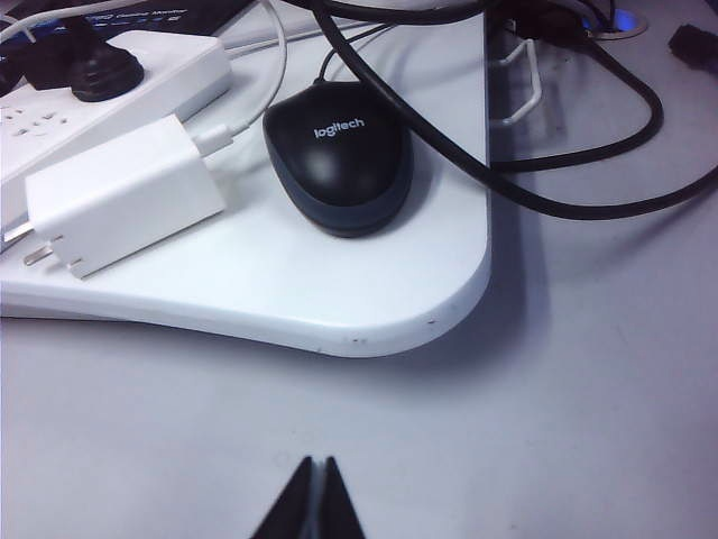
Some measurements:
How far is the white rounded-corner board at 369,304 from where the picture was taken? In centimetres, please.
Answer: approximately 18.0 cm
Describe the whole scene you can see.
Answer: A white platform with a rounded corner sits on a pale surface, holding a dark Logitech mouse, a white power adapter and a white power strip. Several black and white cables run across the platform, and thick black ones loop out to the right. The dark tip of a gripper shows at the bottom edge.
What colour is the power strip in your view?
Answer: White
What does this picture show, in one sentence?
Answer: It shows a computer mouse, a power adapter, a power strip and tangled cables on a white raised platform.
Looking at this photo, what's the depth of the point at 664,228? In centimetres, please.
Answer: approximately 26.8 cm
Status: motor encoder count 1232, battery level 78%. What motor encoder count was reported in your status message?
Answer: The reported motor encoder count was 1232.
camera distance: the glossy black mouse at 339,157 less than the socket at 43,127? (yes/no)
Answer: yes
